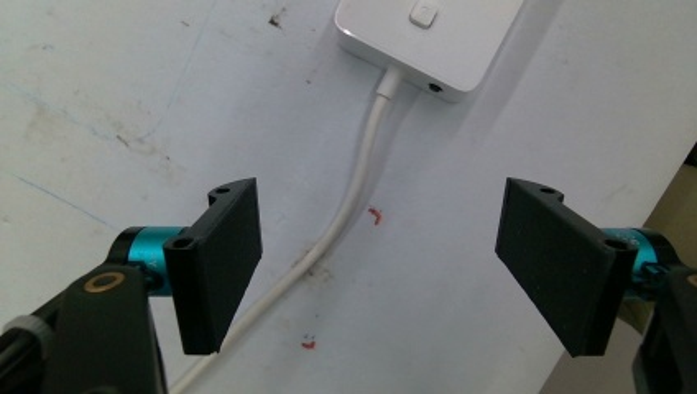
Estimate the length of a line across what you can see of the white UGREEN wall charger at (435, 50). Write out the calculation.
Real size ≈ 8.3 cm
Opposite edges: (347, 50), (497, 50)
Size in the image = 497 - 347 = 150 px
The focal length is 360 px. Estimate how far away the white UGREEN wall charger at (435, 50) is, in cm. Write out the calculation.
Depth = focal length * real size / size in the image = 360 * 8.3 / 150 = 19.9 cm
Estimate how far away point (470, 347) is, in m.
0.230
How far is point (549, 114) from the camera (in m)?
0.214
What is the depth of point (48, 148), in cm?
23.9
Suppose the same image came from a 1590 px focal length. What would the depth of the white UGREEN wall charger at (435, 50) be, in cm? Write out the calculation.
Depth = focal length * real size / size in the image = 1590 * 8.3 / 150 = 88.0 cm
